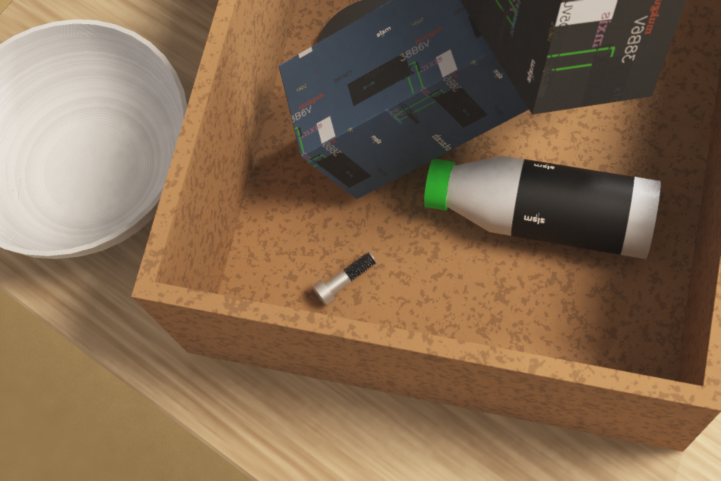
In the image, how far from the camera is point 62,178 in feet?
2.506

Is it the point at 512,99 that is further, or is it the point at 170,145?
the point at 170,145

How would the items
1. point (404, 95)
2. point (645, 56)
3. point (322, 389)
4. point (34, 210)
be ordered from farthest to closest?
point (34, 210), point (322, 389), point (404, 95), point (645, 56)

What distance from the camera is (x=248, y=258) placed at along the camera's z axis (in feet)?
2.404

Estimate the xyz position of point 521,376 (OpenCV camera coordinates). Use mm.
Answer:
(80, 68, 582)

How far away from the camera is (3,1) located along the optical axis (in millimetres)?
1860

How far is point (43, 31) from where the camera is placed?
29.20 inches

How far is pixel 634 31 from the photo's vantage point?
56.3cm

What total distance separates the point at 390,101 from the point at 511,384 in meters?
0.170

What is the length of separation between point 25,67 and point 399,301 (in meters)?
0.287

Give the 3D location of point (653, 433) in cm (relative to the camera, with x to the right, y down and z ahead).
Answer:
(16.0, 10.5, 63.9)

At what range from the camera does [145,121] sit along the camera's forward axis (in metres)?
0.766

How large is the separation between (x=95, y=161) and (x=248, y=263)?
0.420 feet

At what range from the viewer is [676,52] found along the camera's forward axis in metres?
0.749

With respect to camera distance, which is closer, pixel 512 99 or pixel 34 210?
pixel 512 99

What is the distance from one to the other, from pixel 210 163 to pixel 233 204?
0.212 feet

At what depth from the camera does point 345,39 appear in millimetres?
684
